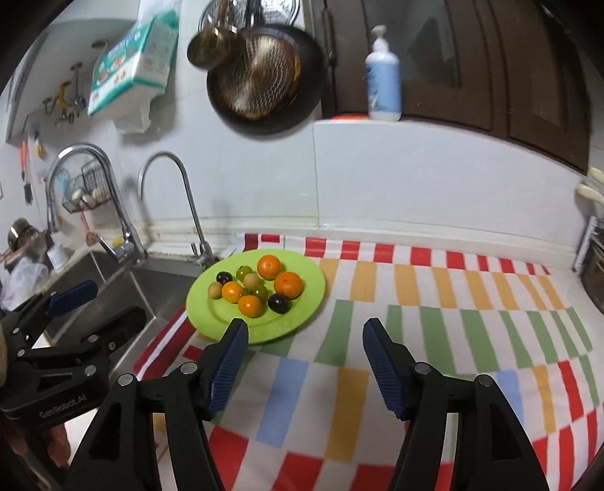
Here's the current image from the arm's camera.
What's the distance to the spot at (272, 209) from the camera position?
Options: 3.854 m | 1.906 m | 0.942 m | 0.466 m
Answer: 0.466 m
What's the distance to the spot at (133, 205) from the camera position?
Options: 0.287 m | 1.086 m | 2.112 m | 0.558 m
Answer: 0.558 m
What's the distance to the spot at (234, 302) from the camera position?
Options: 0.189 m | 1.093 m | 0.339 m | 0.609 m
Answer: 0.339 m
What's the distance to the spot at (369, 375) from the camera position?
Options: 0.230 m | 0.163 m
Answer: 0.230 m
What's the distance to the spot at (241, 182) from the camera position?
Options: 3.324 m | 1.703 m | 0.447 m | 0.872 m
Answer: 0.447 m
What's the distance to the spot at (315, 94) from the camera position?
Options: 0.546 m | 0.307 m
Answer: 0.307 m
